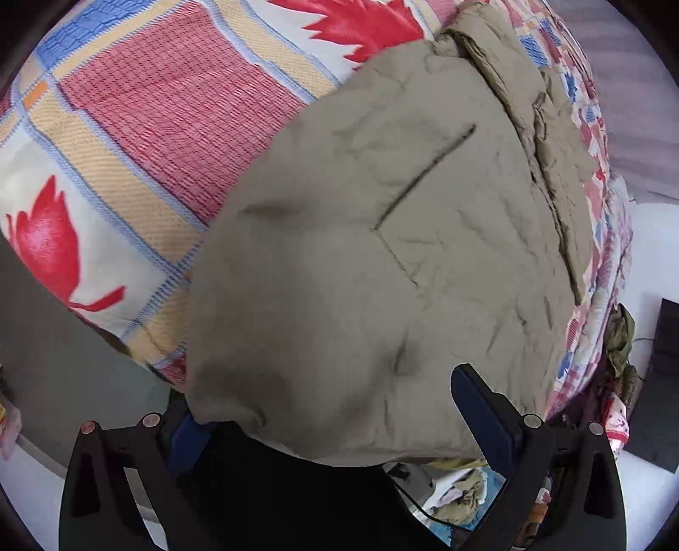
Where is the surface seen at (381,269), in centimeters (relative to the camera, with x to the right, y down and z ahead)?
(1.9, -1.0, 12.3)

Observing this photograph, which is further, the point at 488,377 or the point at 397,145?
the point at 488,377

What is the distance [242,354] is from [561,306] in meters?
0.48

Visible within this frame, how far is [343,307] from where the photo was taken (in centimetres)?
10.9

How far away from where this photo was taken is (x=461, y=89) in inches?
5.73

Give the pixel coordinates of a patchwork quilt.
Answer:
(140, 127)

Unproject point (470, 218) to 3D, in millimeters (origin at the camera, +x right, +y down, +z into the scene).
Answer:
(88, -49, 161)

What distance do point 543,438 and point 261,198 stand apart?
125 mm

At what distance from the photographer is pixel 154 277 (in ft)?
0.30

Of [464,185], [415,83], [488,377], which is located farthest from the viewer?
[488,377]

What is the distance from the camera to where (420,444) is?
142 millimetres

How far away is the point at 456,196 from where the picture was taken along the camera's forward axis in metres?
0.15

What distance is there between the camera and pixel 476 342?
0.17 metres

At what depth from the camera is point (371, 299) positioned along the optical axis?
11.9cm

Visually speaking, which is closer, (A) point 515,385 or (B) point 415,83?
(B) point 415,83

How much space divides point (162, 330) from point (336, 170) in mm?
105

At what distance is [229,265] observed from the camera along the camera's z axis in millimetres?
86

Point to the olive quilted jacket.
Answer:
(381,263)

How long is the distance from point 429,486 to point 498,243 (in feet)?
2.83
